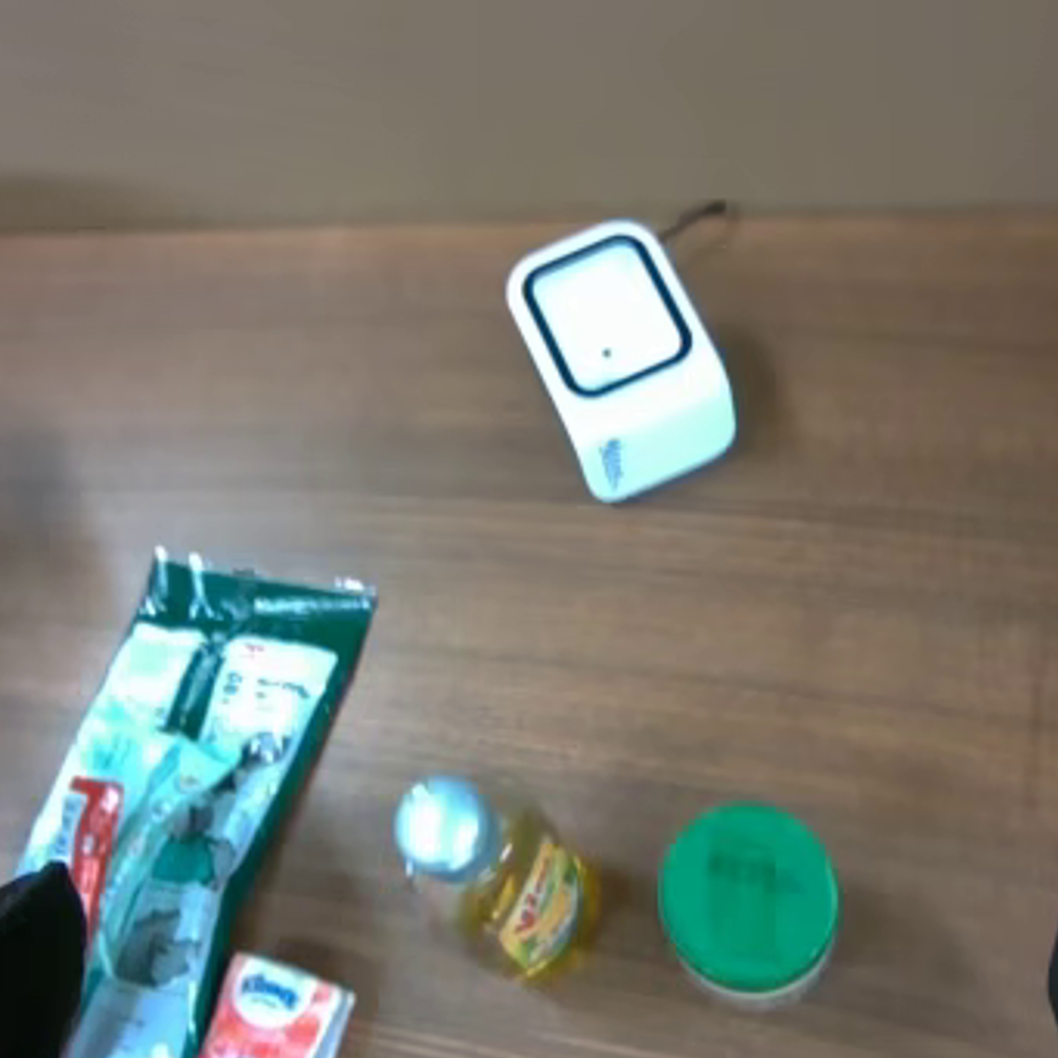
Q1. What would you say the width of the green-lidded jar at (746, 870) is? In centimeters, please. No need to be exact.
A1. 6 cm

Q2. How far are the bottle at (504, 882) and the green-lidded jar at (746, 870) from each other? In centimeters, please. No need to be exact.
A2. 9 cm

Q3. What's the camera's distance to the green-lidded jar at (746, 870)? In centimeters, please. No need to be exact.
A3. 37 cm

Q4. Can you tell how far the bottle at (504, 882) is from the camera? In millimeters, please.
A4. 347 mm

